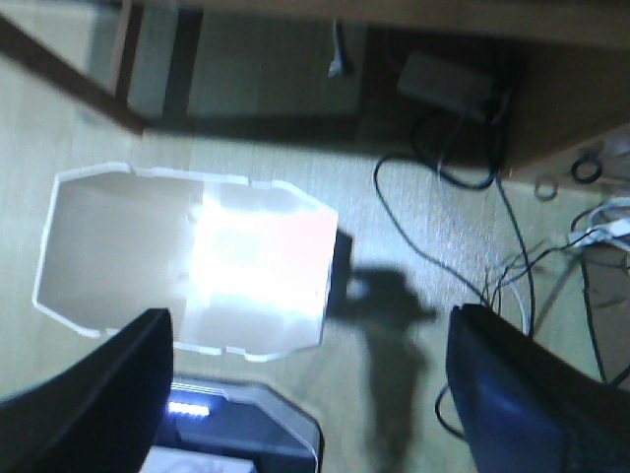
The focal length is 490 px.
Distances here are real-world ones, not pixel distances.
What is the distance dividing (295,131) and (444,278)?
1.402ft

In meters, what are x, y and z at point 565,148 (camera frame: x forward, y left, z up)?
(0.741, -0.375, 0.110)

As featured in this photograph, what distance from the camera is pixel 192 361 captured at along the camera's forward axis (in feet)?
3.192

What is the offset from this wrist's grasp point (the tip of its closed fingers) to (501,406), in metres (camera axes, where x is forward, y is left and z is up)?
(-0.027, -0.035, -0.005)

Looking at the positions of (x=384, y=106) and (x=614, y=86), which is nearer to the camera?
(x=614, y=86)

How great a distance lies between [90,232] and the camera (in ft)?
1.965

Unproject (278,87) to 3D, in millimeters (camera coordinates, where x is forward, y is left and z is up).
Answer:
(1030, 81, 283)

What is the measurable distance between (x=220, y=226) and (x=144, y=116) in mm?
330

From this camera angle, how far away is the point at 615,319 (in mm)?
902

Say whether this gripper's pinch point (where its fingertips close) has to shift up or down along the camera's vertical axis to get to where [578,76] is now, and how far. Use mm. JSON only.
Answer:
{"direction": "up", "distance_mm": 245}

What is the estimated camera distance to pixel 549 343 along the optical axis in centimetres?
95.5

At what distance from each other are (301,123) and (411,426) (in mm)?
646

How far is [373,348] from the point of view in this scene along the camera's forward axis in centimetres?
97.6

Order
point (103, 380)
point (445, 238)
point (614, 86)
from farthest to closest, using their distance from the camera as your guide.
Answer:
point (445, 238) > point (614, 86) > point (103, 380)

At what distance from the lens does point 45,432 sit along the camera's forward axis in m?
0.066

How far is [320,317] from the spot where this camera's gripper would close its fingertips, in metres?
0.458

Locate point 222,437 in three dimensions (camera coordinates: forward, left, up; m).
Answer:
(0.821, 0.157, -0.362)

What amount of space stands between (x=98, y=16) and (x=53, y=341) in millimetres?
690

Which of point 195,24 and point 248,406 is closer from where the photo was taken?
point 248,406

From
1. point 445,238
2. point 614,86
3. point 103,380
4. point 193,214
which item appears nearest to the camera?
point 103,380

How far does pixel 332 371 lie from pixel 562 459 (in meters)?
0.945

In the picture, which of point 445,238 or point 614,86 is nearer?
point 614,86

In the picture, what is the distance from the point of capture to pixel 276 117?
40.21 inches

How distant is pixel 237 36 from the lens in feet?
3.442

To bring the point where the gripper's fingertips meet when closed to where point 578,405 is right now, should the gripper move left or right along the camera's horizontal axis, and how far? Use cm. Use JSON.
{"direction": "right", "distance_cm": 4.0}

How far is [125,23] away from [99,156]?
268 mm

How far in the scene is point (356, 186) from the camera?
1.002 meters
